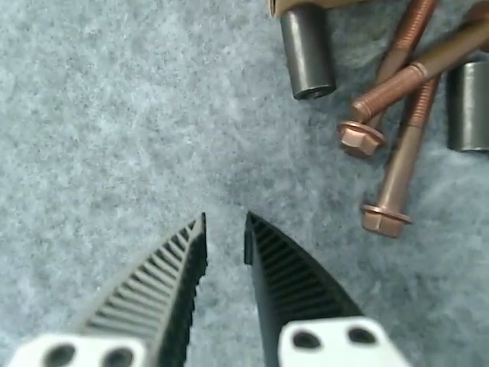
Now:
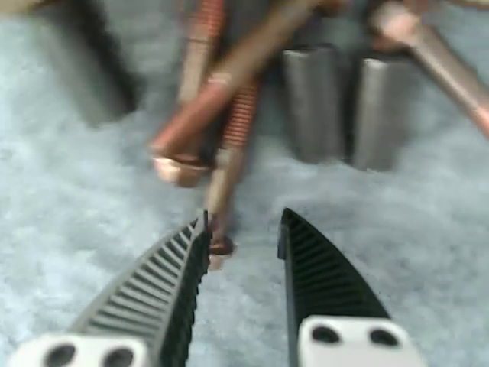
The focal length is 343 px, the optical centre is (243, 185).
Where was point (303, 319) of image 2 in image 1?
on the gripper
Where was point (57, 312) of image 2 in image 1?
hidden
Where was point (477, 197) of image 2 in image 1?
out of view
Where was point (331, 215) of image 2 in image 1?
[481, 212]
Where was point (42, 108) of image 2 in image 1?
[258, 82]
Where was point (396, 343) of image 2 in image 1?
on the gripper
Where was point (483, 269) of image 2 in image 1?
out of view
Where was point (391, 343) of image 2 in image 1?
on the gripper
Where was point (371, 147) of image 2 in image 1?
out of view
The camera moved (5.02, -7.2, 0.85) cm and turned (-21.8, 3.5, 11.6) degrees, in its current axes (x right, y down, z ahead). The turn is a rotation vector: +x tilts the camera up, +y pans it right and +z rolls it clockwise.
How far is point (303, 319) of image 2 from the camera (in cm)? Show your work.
In image 1: it moves with the camera, so can't triangulate
Depth ≈ 8.2 cm
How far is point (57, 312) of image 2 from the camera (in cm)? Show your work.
In image 1: hidden, so can't triangulate
Depth ≈ 14.7 cm
